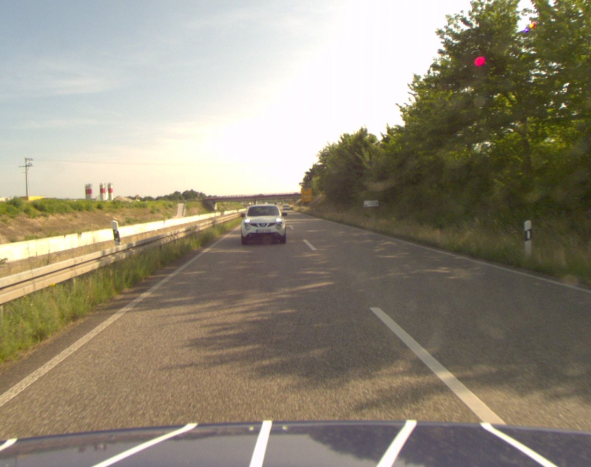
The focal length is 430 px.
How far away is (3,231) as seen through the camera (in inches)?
2483

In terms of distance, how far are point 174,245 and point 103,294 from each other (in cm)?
667

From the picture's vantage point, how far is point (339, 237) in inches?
819

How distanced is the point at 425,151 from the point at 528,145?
6.74 meters

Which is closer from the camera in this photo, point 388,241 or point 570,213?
point 570,213

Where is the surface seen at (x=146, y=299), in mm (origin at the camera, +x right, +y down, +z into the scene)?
(-2788, 1210, 7784)

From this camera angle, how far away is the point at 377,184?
37715mm

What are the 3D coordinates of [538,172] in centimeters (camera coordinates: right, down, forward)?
(937, -240, 1716)

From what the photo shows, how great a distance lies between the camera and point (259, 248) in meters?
16.1

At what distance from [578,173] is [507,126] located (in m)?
3.31

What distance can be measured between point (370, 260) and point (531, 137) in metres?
11.8

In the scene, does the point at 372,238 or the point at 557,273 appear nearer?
the point at 557,273

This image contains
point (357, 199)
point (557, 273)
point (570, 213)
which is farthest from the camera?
point (357, 199)

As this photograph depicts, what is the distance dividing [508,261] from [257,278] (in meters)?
5.96

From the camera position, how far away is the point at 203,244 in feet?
56.5

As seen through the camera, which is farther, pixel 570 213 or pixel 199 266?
pixel 570 213

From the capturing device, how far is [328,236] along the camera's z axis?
849 inches

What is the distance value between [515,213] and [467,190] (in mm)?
5248

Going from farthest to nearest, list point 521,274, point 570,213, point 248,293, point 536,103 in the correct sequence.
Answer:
point 536,103
point 570,213
point 521,274
point 248,293

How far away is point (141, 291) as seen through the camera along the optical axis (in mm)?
8384

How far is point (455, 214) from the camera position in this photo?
2244 centimetres

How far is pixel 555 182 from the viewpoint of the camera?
15.1m

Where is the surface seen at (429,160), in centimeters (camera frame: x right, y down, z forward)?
(802, -449, 2628)
